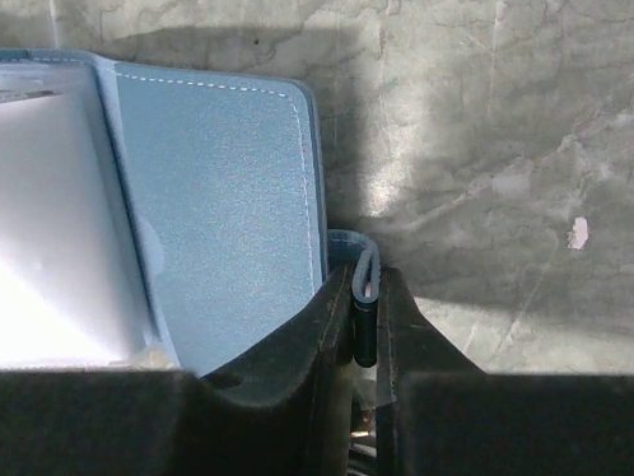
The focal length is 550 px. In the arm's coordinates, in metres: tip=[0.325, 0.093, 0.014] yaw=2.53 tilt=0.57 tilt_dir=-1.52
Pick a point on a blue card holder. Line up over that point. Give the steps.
Blue card holder: at (211, 131)
Where the gripper would land: (375, 268)
Error right in the picture ≈ -0.039 m
Error up in the picture ≈ 0.038 m
Picture right, in the arm's axes = (cos(yaw), sin(yaw)) = (cos(2.53), sin(2.53)) = (-0.819, 0.574)
Picture up, in the arm's axes = (-sin(yaw), cos(yaw)) = (-0.574, -0.819)
Move = error right × picture right + error up × picture up = -0.039 × (-0.819, 0.574) + 0.038 × (-0.574, -0.819) = (0.010, -0.054) m
New position = tip + move = (0.325, 0.093) + (0.010, -0.054) = (0.335, 0.039) m
Length of the move = √(0.010² + (-0.054)²) = 0.055 m
Already lined up (within 0.02 m)? 0.055 ≥ 0.02, so no
